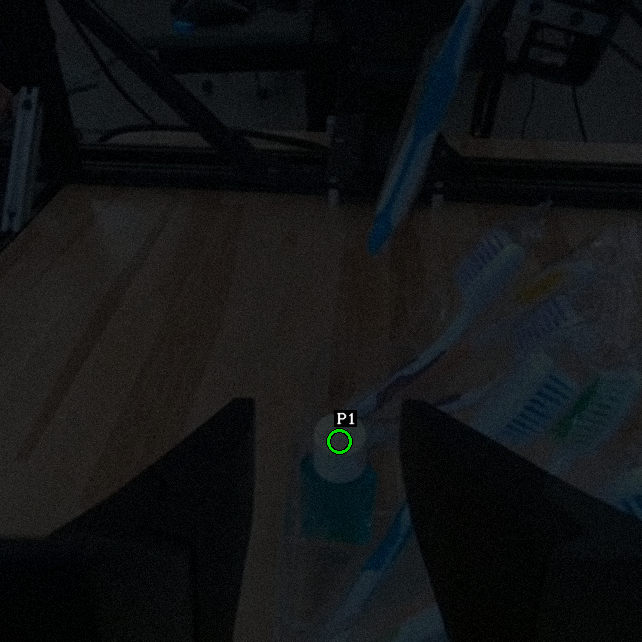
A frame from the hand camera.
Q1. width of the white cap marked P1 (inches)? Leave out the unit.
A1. 0.8

